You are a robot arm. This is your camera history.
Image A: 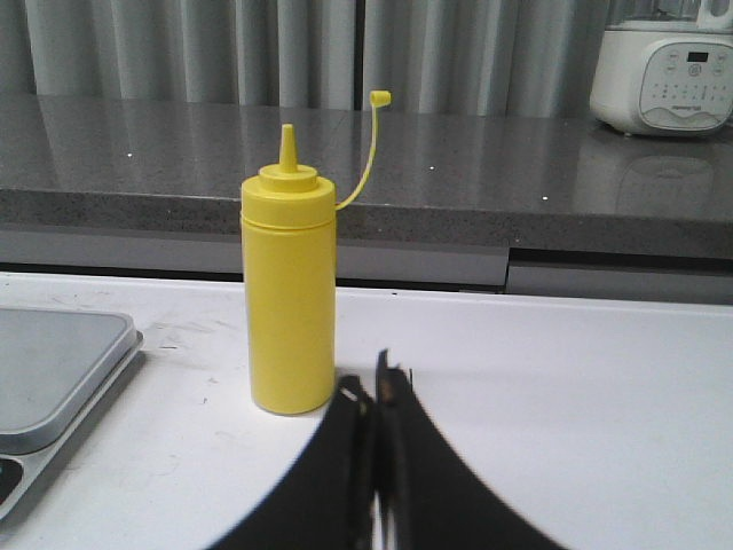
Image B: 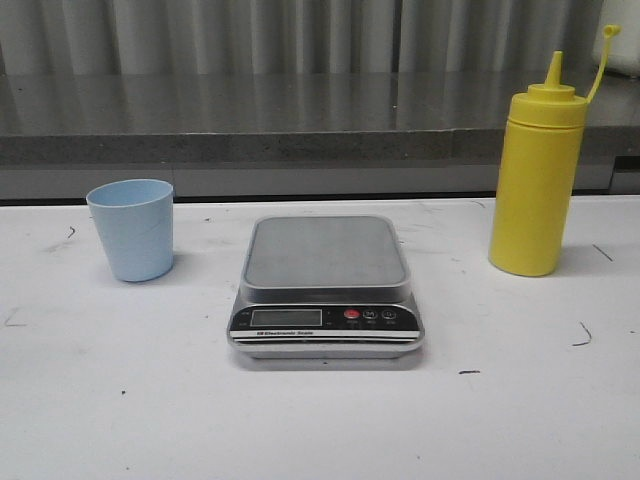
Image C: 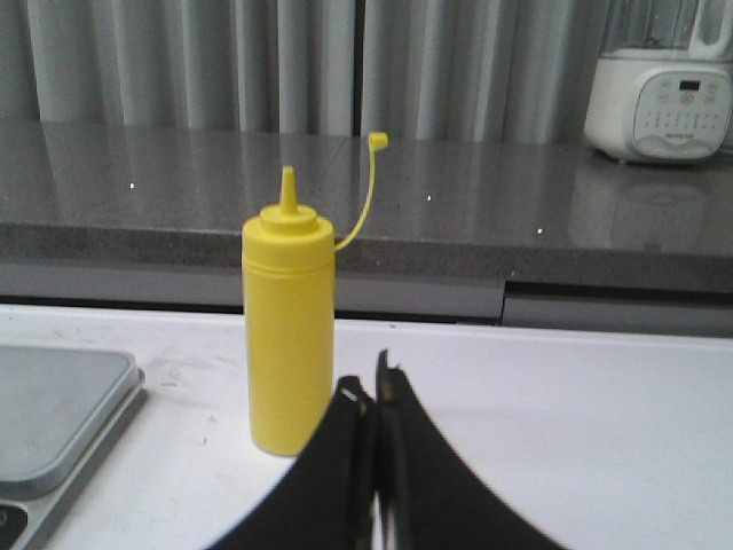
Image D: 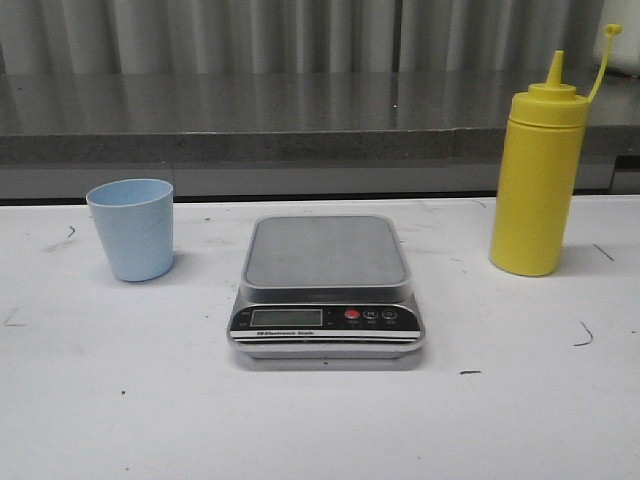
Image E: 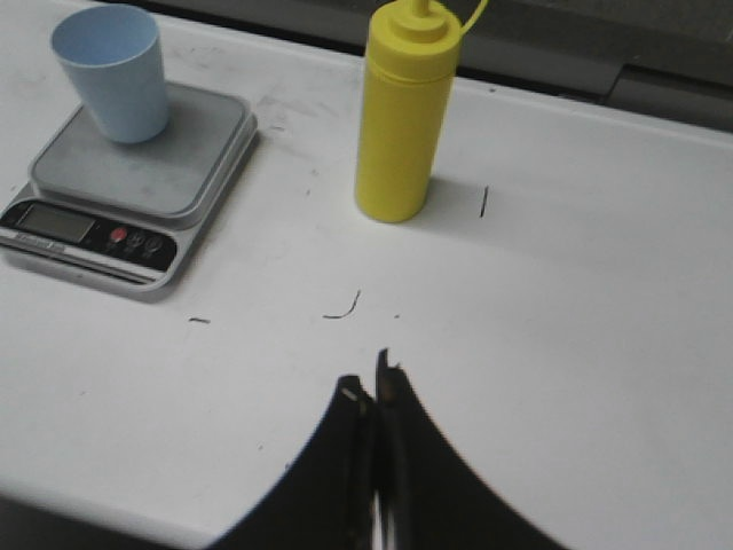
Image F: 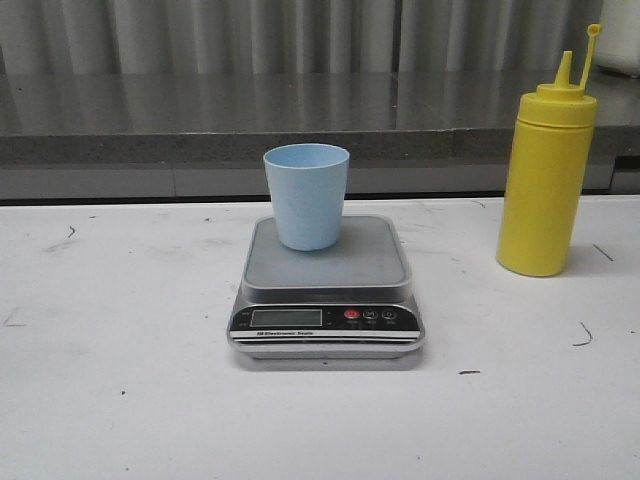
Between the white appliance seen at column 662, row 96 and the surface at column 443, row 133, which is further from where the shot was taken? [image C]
The surface at column 443, row 133
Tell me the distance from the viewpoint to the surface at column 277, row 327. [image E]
Roughly 42.1 centimetres
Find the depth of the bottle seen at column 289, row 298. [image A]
Roughly 36.8 centimetres
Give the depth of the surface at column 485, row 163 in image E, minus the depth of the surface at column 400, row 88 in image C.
-61.2 centimetres
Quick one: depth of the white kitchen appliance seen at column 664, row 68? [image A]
Roughly 85.6 centimetres
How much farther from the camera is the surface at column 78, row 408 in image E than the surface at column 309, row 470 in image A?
29.8 centimetres
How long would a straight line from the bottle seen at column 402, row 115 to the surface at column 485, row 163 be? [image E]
Roughly 17.4 centimetres
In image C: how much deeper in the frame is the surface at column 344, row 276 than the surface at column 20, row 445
Roughly 23.9 centimetres
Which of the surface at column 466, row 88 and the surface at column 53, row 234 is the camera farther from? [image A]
The surface at column 466, row 88
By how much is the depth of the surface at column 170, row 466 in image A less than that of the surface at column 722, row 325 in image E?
8.8 centimetres
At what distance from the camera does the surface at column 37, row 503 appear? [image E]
Roughly 34.1 centimetres
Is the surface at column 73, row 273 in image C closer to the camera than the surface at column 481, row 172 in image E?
No
